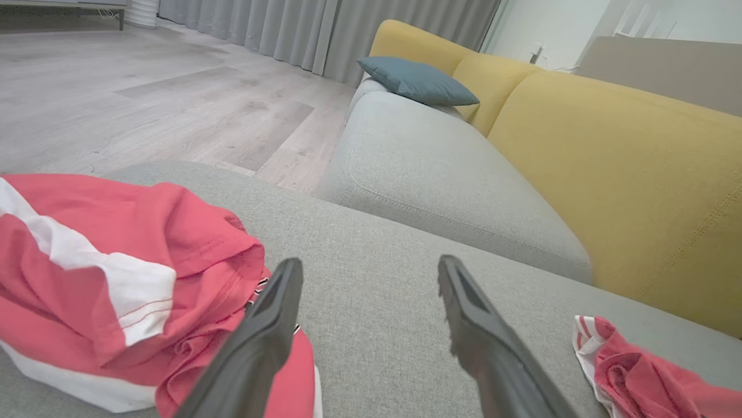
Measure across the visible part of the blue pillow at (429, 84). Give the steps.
Real span: about 65.5 cm
Endpoints: (357, 61), (479, 101)
Span in pixels = sqrt((479 - 357)^2 + (101 - 61)^2) = 128 px
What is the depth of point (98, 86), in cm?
141.6
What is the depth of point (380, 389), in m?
0.222
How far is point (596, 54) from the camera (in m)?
1.502
